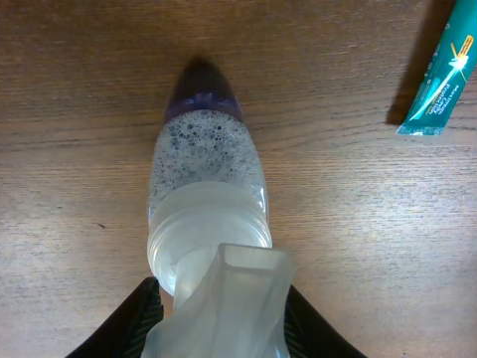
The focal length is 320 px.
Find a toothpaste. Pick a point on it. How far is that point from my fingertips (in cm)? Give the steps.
Where the fingertips would meet: pixel (215, 293), depth ≈ 9.5 cm
Toothpaste: pixel (474, 15), depth ≈ 17.3 cm
Ahead = object depth - fingertip depth = 17.3 - 9.5 = 7.8 cm
Right of the fingertips ≈ 14.0 cm
Down from the fingertips ≈ -12.3 cm
Straight-line distance = √(ahead² + right² + down²) = √(7.8² + 14.0² + (-12.3)²) = 20.2 cm
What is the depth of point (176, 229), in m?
0.108
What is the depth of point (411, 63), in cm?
20.1
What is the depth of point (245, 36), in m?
0.190
